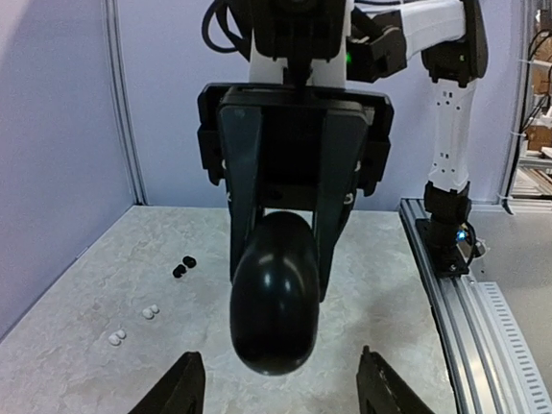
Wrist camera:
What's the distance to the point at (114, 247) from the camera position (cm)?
roughly 66.8 centimeters

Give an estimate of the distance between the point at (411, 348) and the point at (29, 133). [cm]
roughly 75.6 centimeters

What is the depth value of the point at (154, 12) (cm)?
roughly 68.0 centimeters

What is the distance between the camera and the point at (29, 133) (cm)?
roughly 50.2 centimeters

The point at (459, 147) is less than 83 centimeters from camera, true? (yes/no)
yes

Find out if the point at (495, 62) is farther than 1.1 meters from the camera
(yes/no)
no

